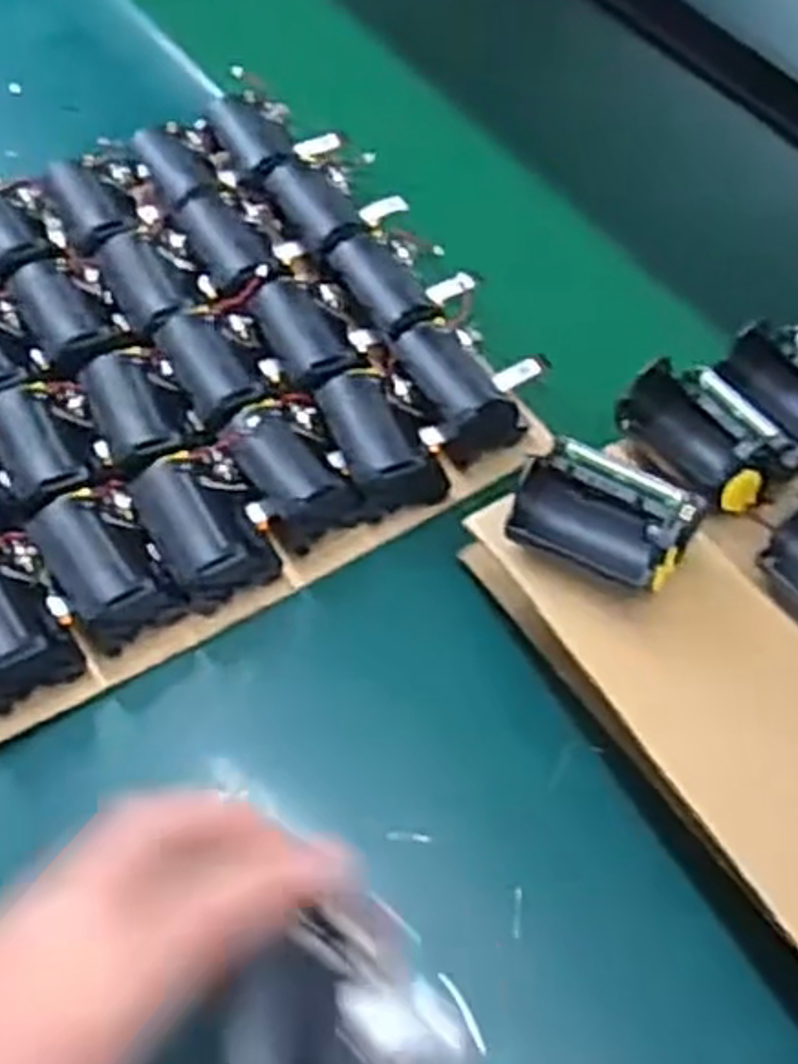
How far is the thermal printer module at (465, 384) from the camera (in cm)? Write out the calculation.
Edges: (417, 324), (495, 450)
Physical span ~ 7.6 cm
Span in the image = sqrt((495 - 417)**2 + (450 - 324)**2) = 148 px
Focal length ~ 1110 px
Distance = focal length * physical span / span in the image = 1110 * 7.6 / 148 = 57.0 cm
